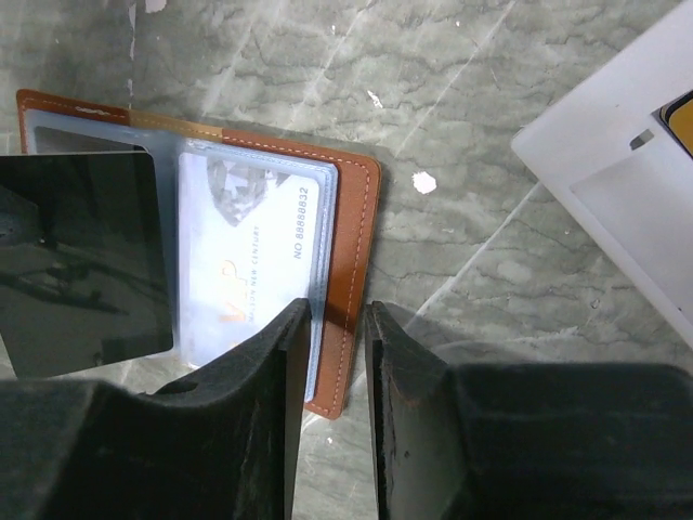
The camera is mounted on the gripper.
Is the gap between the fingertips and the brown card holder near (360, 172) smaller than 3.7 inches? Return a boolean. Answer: true
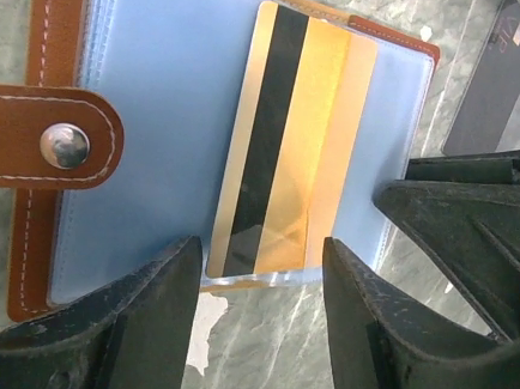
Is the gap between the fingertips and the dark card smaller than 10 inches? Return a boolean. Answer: true
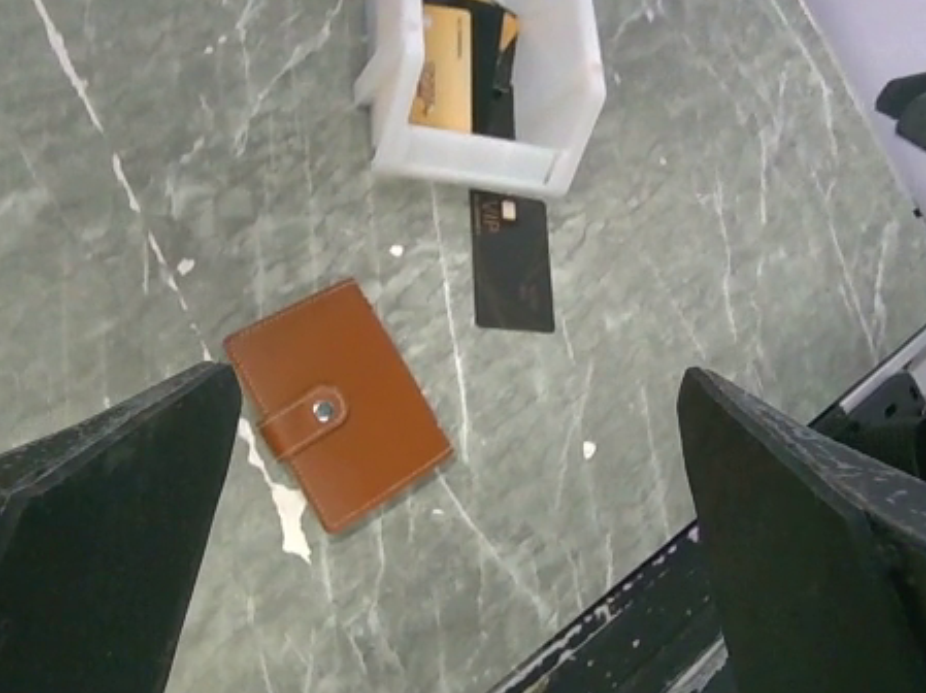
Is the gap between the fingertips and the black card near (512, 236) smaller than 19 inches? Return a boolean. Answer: true
